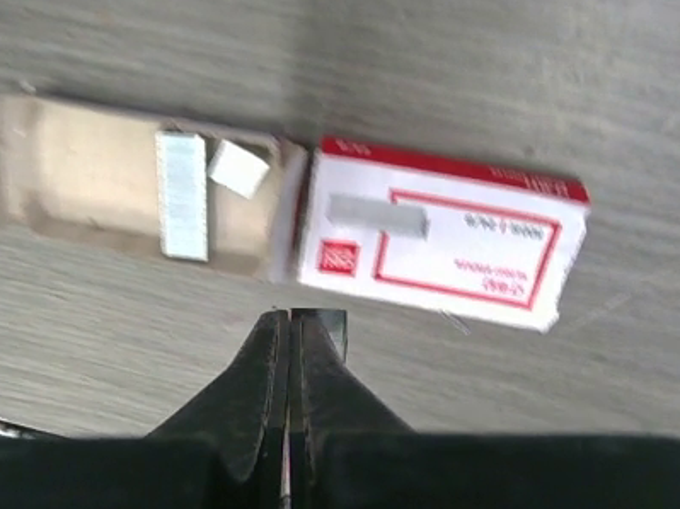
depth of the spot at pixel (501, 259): 175 mm
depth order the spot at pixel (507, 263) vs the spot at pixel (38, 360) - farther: the spot at pixel (38, 360)
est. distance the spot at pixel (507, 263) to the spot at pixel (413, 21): 65 mm
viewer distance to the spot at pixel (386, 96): 169 mm
